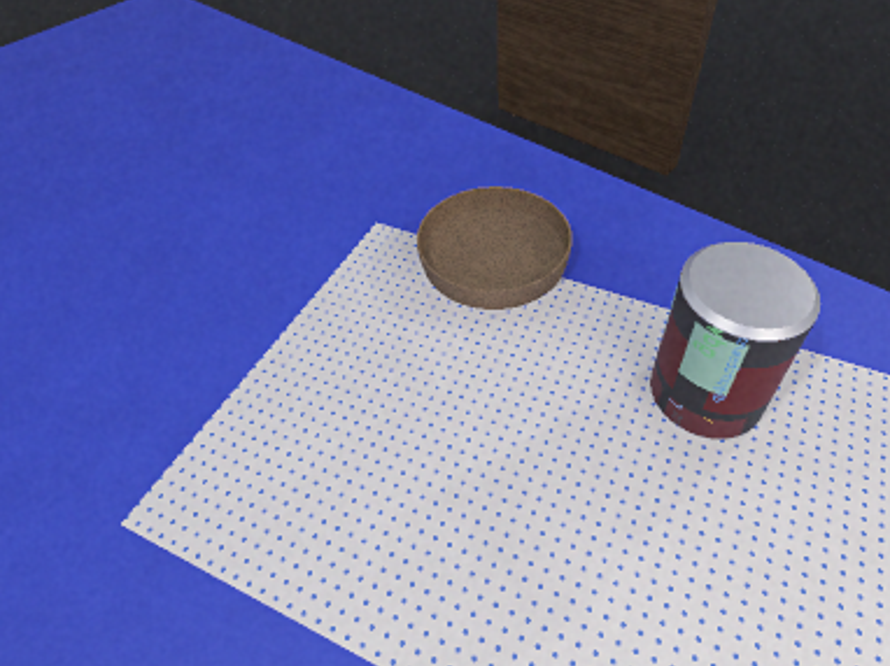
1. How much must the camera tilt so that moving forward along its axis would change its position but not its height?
51 degrees
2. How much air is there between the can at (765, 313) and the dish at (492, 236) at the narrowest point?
9.8 cm
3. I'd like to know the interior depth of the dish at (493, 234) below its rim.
1.9 cm
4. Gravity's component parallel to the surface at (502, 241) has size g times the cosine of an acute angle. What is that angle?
90 degrees
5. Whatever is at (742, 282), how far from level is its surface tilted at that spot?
0 degrees
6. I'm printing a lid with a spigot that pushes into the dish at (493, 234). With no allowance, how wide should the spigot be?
12.1 cm
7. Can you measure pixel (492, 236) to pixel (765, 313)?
25.3 cm
